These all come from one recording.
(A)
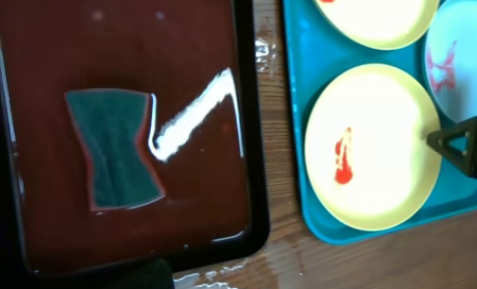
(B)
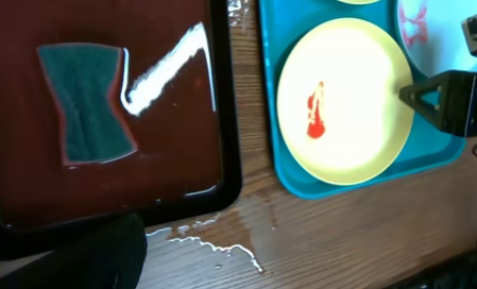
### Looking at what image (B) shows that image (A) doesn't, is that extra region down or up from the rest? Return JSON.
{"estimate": "down"}

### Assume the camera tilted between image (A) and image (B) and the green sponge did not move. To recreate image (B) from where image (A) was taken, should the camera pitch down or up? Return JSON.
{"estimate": "down"}

